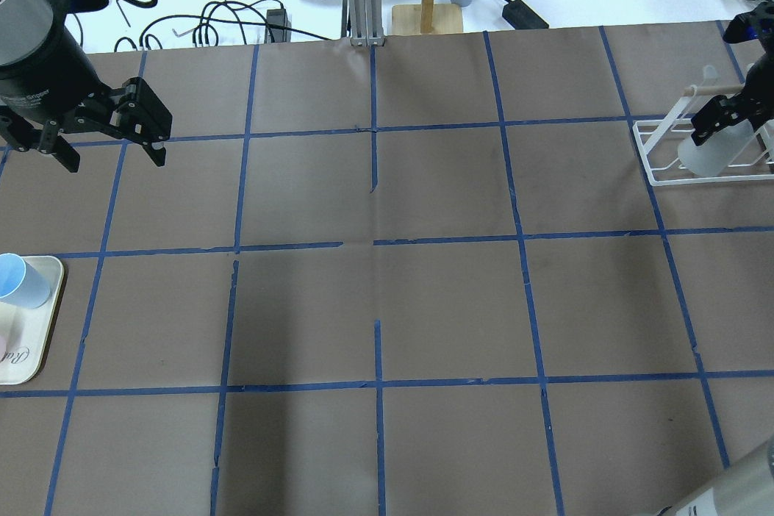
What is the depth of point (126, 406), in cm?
79.6
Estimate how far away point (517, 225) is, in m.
0.881
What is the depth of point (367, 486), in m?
0.722
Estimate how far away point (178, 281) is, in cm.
87.3
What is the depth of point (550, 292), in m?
0.832
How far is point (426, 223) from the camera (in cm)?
89.7
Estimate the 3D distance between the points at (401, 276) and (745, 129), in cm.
55.4
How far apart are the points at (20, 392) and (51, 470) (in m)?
0.134
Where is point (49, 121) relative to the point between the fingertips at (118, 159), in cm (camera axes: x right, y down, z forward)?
-1.6, -1.7, -9.1
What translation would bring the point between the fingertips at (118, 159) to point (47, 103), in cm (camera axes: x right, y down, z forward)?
0.8, -2.1, -13.4
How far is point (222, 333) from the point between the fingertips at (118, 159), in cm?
37.3
